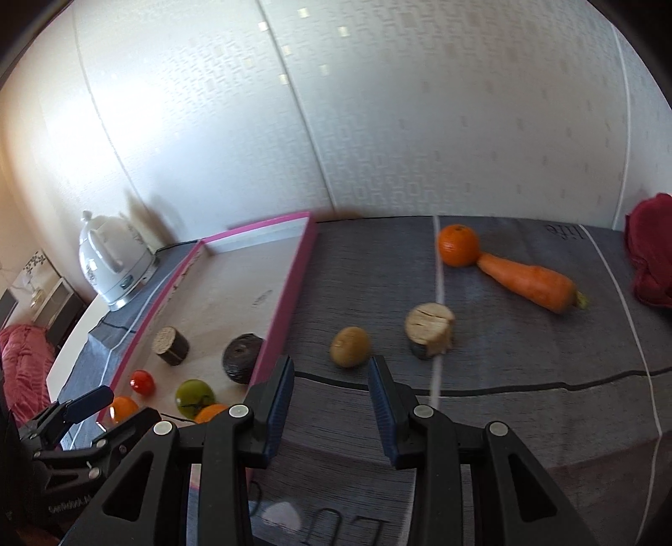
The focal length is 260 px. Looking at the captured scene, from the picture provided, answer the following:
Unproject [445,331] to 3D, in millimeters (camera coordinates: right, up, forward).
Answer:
(70, -23, 147)

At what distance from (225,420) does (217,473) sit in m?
0.02

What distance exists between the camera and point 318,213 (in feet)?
1.07

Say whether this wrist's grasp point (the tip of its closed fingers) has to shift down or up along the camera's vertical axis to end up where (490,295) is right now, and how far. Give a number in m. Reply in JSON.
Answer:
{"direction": "up", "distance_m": 0.035}

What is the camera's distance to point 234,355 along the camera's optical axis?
0.18 metres

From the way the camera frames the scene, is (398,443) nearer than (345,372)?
Yes

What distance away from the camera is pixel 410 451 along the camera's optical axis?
64 mm

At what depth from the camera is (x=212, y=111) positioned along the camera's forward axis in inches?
9.49

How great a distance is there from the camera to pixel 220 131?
0.26 metres

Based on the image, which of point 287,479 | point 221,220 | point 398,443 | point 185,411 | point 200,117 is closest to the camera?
point 398,443

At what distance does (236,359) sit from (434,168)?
260 millimetres

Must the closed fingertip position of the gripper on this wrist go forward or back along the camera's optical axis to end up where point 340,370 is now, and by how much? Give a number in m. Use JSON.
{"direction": "forward", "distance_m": 0.047}

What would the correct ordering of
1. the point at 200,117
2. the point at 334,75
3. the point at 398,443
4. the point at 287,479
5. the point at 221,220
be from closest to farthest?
the point at 398,443, the point at 287,479, the point at 334,75, the point at 200,117, the point at 221,220

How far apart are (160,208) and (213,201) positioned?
152 millimetres

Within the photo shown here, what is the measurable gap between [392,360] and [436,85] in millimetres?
246

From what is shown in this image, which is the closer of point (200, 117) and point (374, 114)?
point (374, 114)

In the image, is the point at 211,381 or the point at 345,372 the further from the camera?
the point at 211,381

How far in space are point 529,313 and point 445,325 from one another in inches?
3.20

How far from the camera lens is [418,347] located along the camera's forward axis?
6.03 inches

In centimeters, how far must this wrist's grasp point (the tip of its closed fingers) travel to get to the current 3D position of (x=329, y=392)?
4.8

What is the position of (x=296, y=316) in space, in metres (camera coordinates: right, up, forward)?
(-0.030, -0.020, 0.224)

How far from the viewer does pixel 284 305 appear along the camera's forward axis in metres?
0.21

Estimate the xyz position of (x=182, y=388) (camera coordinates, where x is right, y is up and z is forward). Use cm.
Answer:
(-11.3, -7.2, 16.4)

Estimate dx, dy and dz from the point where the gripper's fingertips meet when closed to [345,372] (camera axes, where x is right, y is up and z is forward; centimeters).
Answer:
(0.9, -1.9, 4.5)

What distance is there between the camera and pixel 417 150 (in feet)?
0.74

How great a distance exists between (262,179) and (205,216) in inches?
5.67

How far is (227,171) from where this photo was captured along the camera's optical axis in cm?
30.9
